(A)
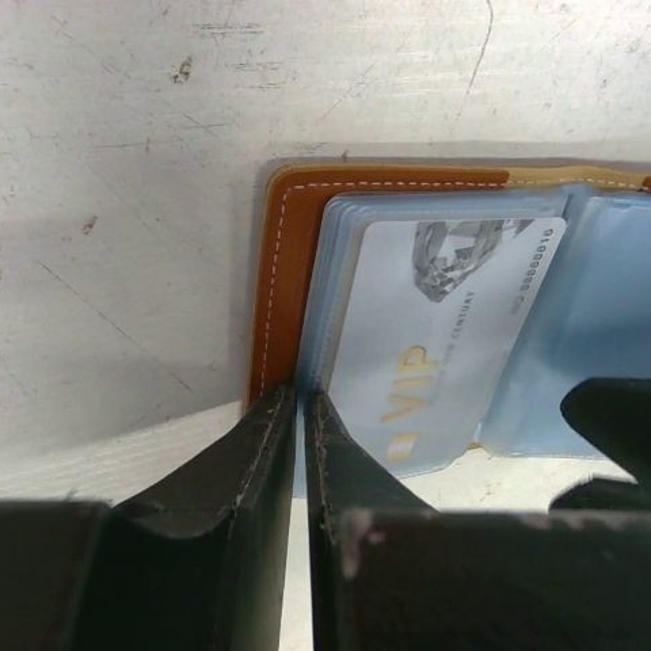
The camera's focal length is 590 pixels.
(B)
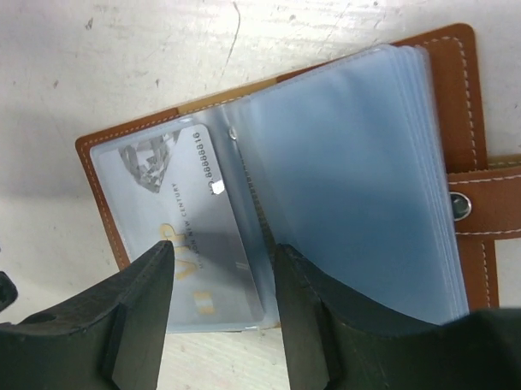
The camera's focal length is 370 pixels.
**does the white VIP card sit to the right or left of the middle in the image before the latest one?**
Right.

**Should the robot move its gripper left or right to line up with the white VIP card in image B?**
Left.

